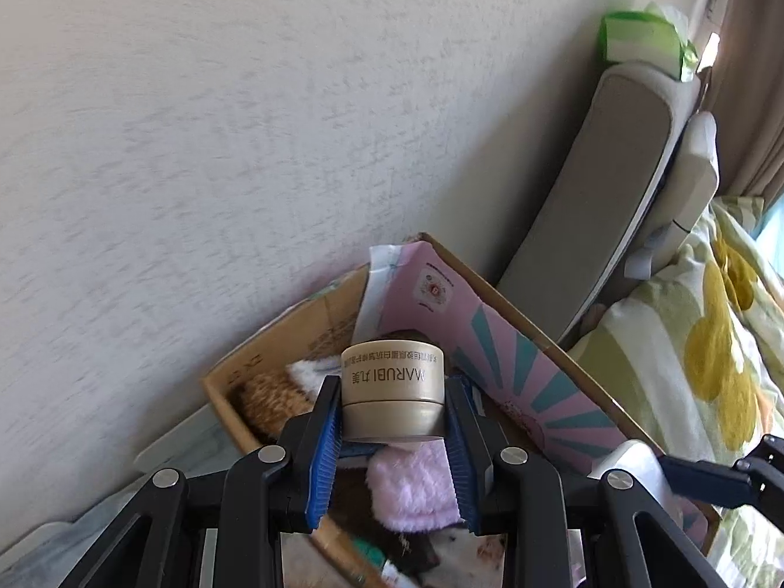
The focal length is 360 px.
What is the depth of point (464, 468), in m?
0.084
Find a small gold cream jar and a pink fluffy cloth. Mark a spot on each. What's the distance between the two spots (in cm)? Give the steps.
Small gold cream jar: at (393, 396), depth ≈ 10.2 cm
Pink fluffy cloth: at (411, 483), depth ≈ 18.6 cm
Difference in the image plane ≈ 6.8 cm
Depth difference = 18.6 − 10.2 = 8.4 cm
Straight-line distance = √(difference in the image plane² + depth difference²) = √(6.8² + 8.4²) = 10.8 cm
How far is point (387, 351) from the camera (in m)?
0.105
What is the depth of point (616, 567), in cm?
4.8
